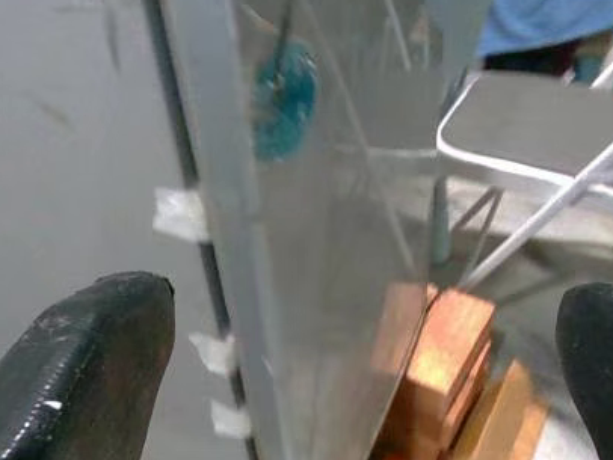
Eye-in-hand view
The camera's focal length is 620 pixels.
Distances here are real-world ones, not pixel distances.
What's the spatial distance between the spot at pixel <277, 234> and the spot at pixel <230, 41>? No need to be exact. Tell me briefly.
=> ~129 millimetres
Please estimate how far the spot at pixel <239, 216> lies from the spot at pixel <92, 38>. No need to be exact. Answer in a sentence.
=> I'd say 122 millimetres.
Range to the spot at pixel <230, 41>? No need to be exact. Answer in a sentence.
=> The depth is 311 millimetres.
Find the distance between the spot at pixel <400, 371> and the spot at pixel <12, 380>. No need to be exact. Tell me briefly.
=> Around 785 millimetres, point to point.
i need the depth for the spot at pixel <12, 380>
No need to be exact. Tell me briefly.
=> Depth: 64 millimetres.
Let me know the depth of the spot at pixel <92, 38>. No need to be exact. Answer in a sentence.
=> It's 327 millimetres away.
